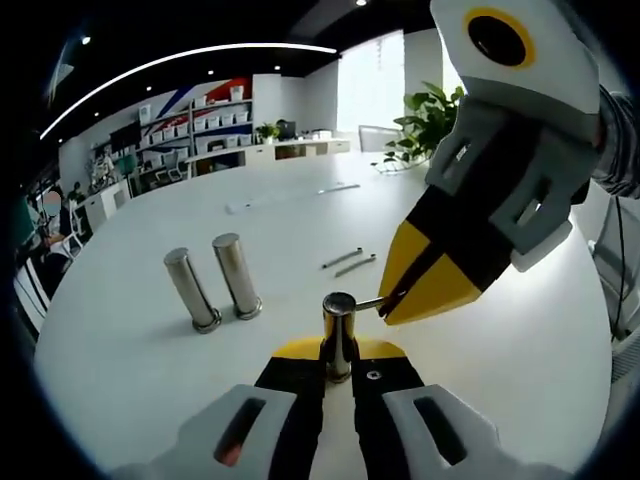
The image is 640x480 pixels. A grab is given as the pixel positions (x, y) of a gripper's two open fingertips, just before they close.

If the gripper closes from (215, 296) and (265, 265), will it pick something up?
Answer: Yes

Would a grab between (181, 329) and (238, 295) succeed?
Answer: No

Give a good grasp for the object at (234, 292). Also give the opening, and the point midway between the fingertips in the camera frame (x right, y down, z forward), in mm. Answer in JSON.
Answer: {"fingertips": [[217, 290], [252, 262]], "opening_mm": 38, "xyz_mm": [-71, 22, 141]}

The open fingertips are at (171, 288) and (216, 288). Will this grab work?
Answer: Yes

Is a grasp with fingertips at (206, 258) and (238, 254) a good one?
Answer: No

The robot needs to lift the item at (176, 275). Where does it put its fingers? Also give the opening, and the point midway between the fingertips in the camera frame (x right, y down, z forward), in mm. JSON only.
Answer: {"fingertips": [[175, 289], [208, 290]], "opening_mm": 31, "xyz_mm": [-101, 32, 124]}

